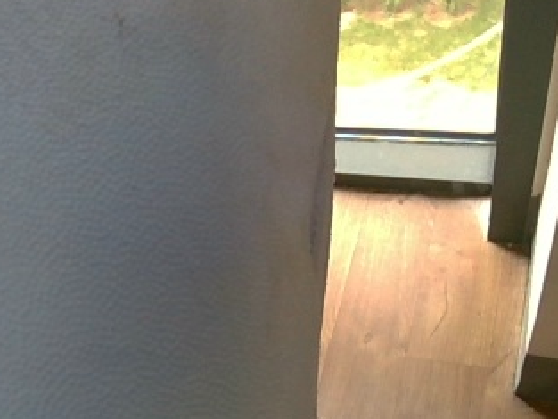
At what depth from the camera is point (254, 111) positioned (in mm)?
67

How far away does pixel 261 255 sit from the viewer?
0.067m

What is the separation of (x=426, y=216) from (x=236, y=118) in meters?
0.997

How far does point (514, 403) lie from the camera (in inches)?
32.15

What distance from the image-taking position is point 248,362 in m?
0.064

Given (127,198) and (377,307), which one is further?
(377,307)

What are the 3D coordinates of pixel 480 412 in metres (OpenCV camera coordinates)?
(0.230, 0.232, 0.815)

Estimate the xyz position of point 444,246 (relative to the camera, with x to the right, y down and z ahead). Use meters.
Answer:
(0.224, 0.053, 0.997)

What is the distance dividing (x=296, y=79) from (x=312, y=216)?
14 millimetres

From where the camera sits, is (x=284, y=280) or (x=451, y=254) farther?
(x=451, y=254)

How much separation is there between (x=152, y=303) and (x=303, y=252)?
1.9cm

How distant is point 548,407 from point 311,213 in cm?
82.1

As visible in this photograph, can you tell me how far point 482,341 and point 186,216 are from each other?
875mm

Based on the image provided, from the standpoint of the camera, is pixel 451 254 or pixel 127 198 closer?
pixel 127 198

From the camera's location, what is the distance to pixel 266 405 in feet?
0.216

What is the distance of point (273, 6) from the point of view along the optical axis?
2.74 inches

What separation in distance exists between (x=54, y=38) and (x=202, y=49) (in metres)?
0.013

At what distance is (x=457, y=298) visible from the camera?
93.4 centimetres

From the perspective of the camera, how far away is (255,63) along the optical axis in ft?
0.221

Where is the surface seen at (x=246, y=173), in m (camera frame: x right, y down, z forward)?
(-0.003, -0.003, 0.066)

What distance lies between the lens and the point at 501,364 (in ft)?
2.803
